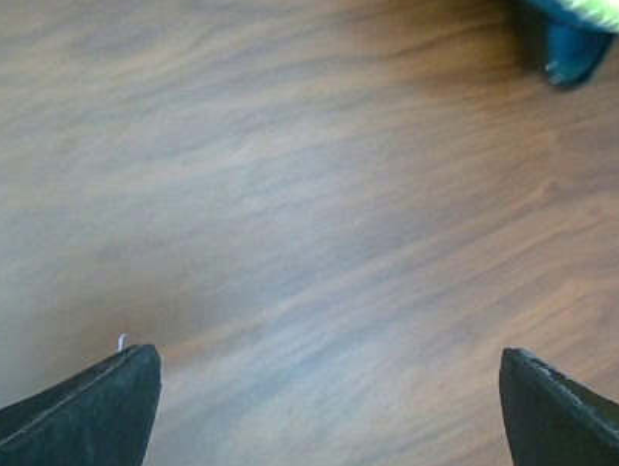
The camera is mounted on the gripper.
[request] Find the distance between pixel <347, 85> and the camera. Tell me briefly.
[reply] 28.5cm.
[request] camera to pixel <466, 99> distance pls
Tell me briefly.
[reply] The camera is 30.6cm from pixel <466, 99>.
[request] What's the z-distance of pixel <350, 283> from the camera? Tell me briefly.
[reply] Depth: 28.1cm.
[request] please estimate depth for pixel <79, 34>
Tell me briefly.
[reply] I'd estimate 24.8cm.
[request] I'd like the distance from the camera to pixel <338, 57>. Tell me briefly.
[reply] Its depth is about 28.4cm.
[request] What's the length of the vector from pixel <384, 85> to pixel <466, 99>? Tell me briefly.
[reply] approx 4.7cm
